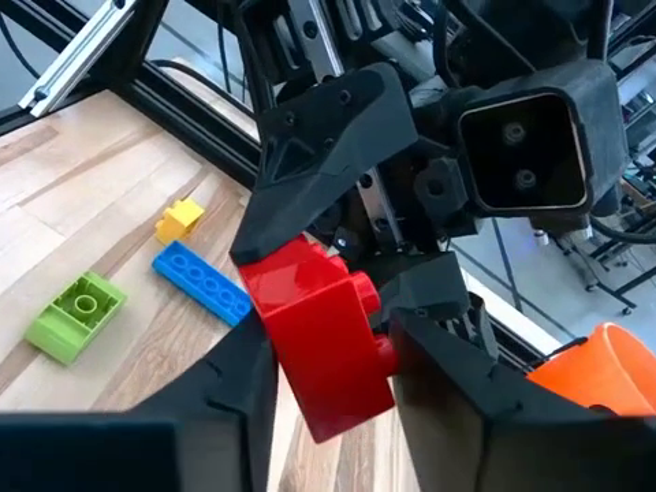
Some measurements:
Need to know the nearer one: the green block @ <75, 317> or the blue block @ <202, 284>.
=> green block
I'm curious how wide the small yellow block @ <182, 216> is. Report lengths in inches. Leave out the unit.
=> 1.2
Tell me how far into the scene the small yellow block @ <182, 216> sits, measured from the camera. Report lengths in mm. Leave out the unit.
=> 371
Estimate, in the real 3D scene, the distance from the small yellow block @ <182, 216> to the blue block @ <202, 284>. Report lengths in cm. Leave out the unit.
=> 6.0
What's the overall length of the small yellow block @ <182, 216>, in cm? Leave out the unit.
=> 4.6
